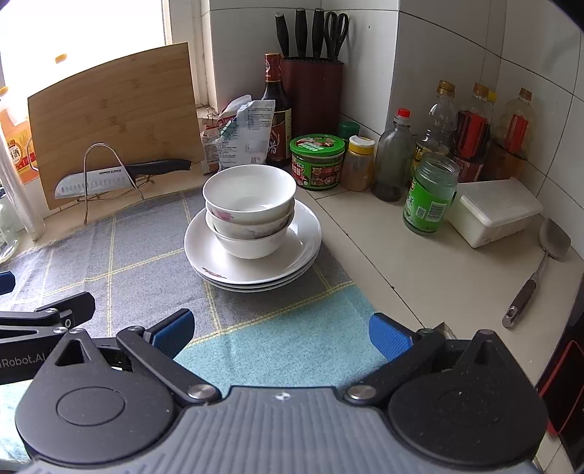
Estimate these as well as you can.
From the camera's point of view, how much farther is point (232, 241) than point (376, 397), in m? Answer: roughly 0.252 meters
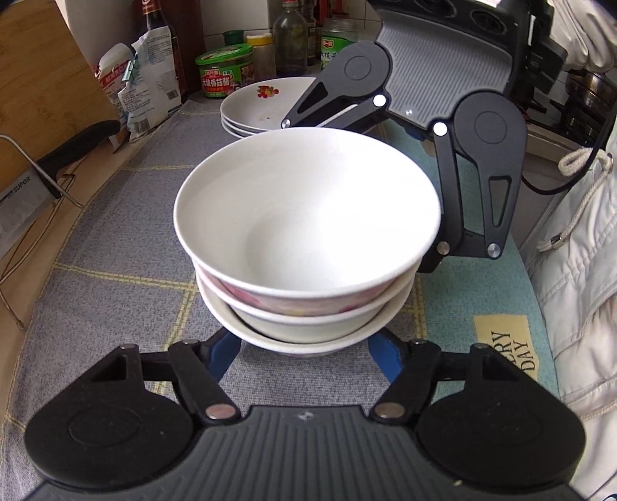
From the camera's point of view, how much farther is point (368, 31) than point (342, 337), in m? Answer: roughly 0.614 meters
